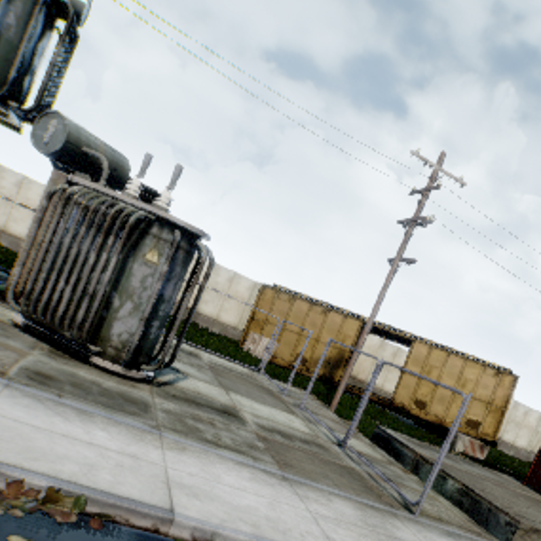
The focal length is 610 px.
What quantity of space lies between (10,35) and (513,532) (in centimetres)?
1390

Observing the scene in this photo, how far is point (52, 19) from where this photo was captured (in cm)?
1592

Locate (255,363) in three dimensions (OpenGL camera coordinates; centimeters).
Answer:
(-56, -392, -2485)

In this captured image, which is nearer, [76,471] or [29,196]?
[76,471]

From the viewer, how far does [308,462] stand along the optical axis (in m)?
10.1

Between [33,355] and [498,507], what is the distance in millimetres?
8387

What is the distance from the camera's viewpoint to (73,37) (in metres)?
15.6

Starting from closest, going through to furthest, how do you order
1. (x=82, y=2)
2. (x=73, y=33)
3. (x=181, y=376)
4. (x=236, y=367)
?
(x=181, y=376), (x=73, y=33), (x=82, y=2), (x=236, y=367)

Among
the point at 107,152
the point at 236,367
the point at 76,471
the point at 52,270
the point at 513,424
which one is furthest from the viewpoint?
the point at 513,424

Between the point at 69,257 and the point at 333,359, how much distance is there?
1828 cm

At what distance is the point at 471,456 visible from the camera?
2541 cm

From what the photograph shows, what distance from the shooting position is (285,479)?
829cm

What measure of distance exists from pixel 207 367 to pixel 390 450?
5944mm

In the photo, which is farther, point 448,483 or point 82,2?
point 82,2

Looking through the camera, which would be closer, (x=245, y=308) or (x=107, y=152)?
(x=107, y=152)

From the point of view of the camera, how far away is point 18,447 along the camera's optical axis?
5726 mm

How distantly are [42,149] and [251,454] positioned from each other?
6.88m

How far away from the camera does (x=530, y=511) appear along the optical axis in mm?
11313

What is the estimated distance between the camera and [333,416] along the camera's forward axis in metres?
18.4

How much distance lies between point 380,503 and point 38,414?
5.19 m

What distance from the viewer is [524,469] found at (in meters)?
29.4

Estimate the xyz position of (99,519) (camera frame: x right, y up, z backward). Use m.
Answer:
(-1.46, -2.15, -5.13)

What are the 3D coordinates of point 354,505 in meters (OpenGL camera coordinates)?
(1.20, -3.41, -8.25)
